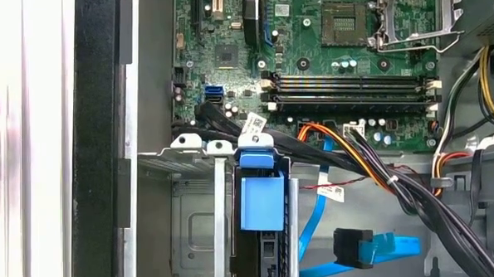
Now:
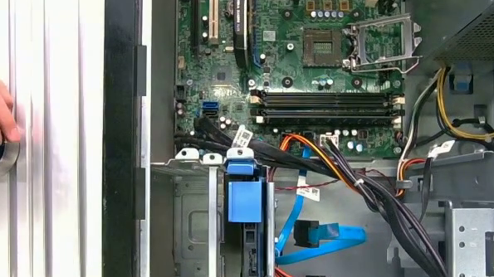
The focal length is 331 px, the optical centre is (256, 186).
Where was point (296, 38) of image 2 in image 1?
[314, 13]
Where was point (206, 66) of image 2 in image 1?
[209, 46]
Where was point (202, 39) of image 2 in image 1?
[204, 14]
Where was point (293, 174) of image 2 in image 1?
[311, 171]
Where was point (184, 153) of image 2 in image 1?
[183, 141]
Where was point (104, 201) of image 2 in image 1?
[74, 204]
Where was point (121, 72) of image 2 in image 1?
[98, 31]
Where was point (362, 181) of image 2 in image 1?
[396, 178]
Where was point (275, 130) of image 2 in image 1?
[289, 119]
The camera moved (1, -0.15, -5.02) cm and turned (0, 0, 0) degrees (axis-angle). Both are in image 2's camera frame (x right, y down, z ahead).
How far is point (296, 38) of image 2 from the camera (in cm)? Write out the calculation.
In image 1: (314, 13)
Lens distortion: small
Without the rotation = (314, 13) rotated by (0, 0, 0) degrees = (314, 13)
Shift in y = 13 − 38 = -25 px
Pixels from centre = 13 − 186 = -173 px
Depth = (focal length × move down − pixels from centre × move ahead) ÷ shift = (331 × (-0.15) − (-173) × (-5.02)) ÷ (-25) = (-49.65 − 868.46) ÷ (-25) = -918.11 ÷ (-25) = 36.7 cm
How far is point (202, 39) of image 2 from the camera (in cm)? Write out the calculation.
In image 1: (204, 14)
Lens distortion: small
Without the rotation = (204, 14) rotated by (0, 0, 0) degrees = (204, 14)
Shift in y = 14 − 39 = -25 px
Pixels from centre = 14 − 186 = -172 px
Depth = (focal length × move down − pixels from centre × move ahead) ÷ shift = (331 × (-0.15) − (-172) × (-5.02)) ÷ (-25) = (-49.65 − 863.44) ÷ (-25) = -913.09 ÷ (-25) = 36.5 cm
